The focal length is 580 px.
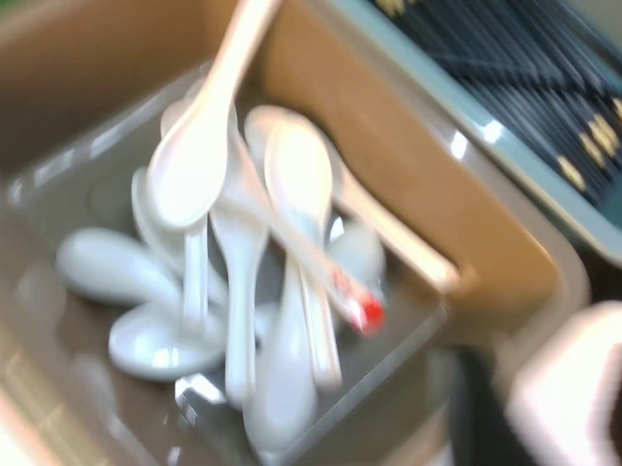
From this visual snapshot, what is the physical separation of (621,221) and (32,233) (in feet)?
1.10

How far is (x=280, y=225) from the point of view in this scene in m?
0.31

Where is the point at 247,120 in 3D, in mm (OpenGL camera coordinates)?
(-36, 65, -337)

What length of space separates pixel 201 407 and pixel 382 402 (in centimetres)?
10.0

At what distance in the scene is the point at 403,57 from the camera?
0.29 metres

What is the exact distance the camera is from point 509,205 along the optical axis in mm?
280

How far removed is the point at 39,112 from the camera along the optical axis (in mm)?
314

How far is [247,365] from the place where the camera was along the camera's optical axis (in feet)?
0.99

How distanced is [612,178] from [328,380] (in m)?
0.24

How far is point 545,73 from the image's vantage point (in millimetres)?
412

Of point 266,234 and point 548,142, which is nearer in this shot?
point 266,234

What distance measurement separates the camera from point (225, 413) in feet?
1.05

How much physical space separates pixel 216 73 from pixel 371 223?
121mm

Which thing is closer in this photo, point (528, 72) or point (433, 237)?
point (433, 237)

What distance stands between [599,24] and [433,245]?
0.736 feet

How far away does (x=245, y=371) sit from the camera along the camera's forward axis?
0.982 ft

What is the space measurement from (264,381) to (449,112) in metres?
0.16

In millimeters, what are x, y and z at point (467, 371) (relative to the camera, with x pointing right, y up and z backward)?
(28, -24, -103)

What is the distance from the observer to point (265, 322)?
0.32 meters

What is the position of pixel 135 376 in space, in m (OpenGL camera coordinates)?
(-0.093, -0.076, -0.312)
